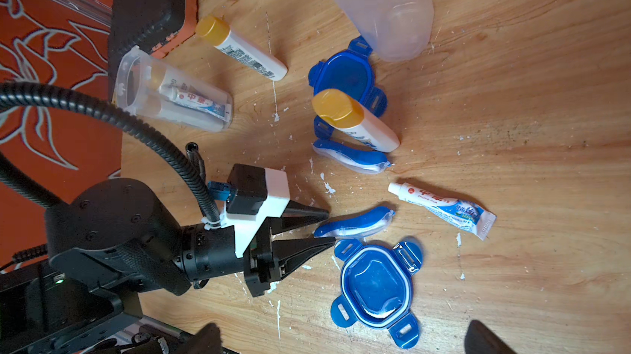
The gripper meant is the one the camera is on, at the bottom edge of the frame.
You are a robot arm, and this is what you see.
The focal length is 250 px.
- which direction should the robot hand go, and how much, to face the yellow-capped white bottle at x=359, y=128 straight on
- right by 11 mm / up by 39 mm
